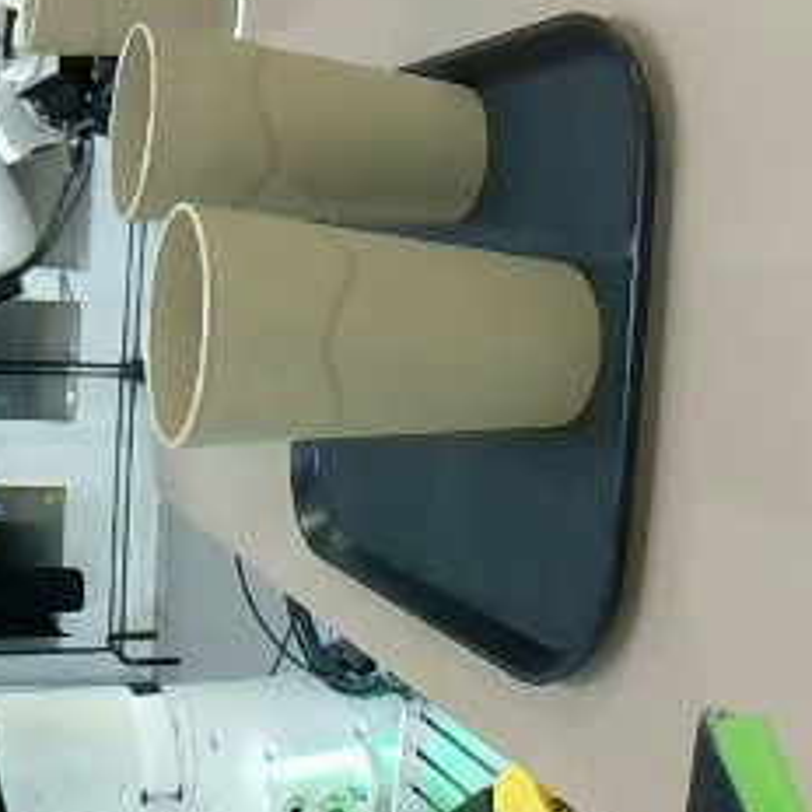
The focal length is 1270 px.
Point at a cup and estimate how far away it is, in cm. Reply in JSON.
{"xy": [225, 120], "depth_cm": 50.4}
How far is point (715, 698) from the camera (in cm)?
40.4
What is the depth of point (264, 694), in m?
1.00
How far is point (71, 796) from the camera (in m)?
0.93
